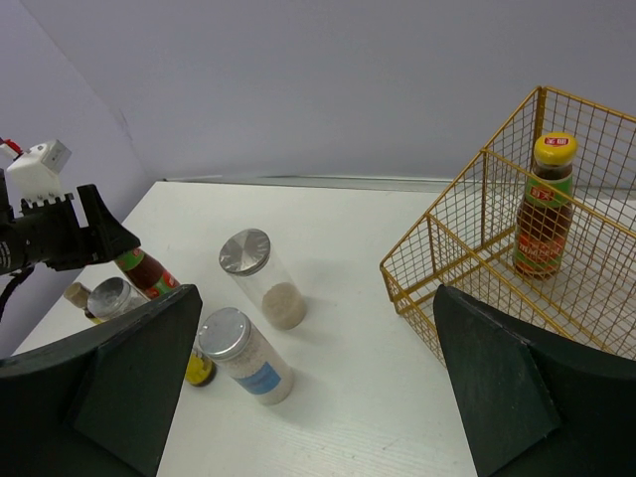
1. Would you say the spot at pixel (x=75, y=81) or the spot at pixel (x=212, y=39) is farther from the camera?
The spot at pixel (x=75, y=81).
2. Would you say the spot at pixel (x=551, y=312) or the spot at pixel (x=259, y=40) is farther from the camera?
The spot at pixel (x=259, y=40).
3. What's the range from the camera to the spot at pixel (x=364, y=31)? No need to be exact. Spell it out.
Five hundred thirty-seven millimetres.
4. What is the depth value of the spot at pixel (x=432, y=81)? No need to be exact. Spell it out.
Five hundred fifty-seven millimetres.
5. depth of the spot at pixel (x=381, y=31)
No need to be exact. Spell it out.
Five hundred twenty-nine millimetres.
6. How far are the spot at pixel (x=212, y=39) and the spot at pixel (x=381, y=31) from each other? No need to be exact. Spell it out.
Two hundred eighty-six millimetres.
